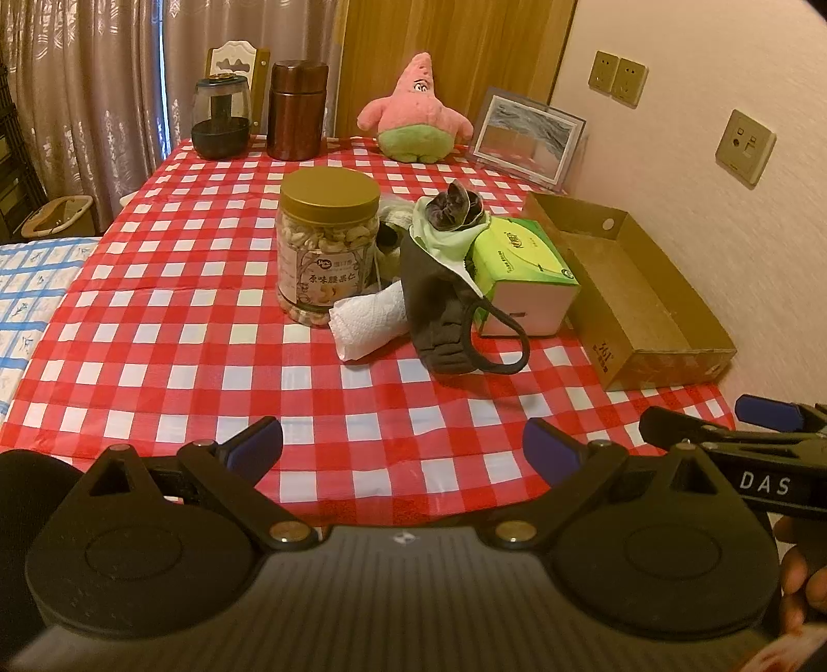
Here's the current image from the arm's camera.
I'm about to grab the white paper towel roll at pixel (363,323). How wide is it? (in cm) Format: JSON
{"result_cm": 4.9}

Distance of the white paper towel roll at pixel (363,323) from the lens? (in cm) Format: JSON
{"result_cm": 33.7}

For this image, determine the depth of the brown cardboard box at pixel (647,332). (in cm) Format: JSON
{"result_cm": 45.0}

